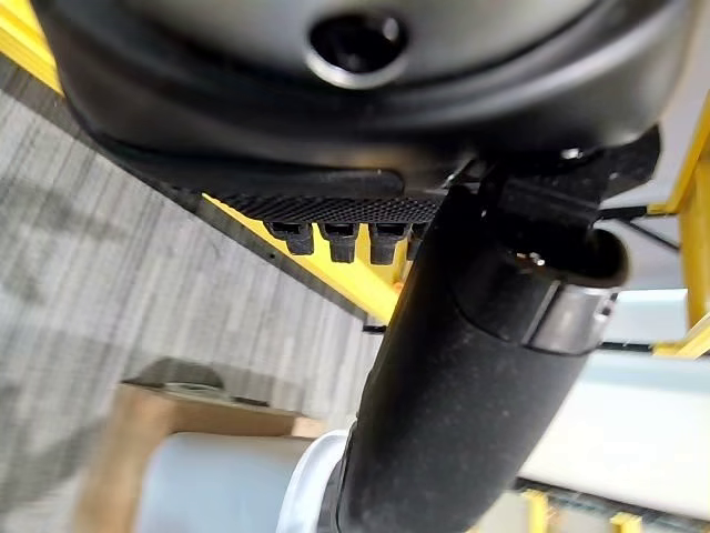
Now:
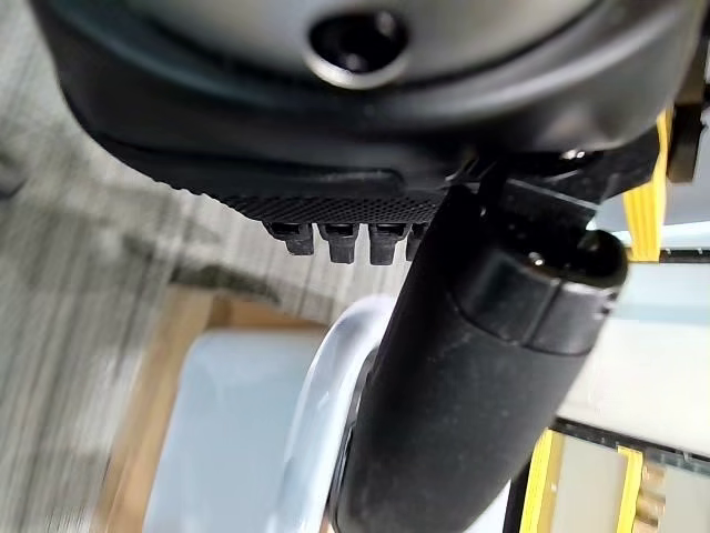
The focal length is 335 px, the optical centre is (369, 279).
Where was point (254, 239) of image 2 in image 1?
[203, 331]
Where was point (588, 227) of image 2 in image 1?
on the gripper
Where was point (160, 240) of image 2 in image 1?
[116, 342]
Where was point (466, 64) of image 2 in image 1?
on the gripper
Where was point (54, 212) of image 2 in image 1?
[21, 327]
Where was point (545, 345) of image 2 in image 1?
on the gripper
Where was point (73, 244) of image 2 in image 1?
[35, 355]
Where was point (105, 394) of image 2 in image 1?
[53, 497]
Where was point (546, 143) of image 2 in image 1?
on the gripper
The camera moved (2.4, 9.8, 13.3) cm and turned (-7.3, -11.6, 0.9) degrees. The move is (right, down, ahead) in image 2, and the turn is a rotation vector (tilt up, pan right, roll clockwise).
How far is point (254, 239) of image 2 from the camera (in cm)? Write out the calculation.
Match in image 1: (203, 331)
Lens distortion: small
Without the rotation = (203, 331) rotated by (7.3, 11.6, -0.9) degrees = (283, 287)
Parallax in y = 287 - 239 = 48 px
Pixels from centre = 287 - 279 = 8 px
Depth = (focal length · move down - pixels from centre · move ahead) / parallax = (335 · 9.8 - 8 · 13.3) / 48 = (3283 - 106.4) / 48 = 3176.6 / 48 = 66.2 cm
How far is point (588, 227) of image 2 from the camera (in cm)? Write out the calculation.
Match in image 1: it moves with the camera, so can't triangulate
Depth ≈ 6.1 cm
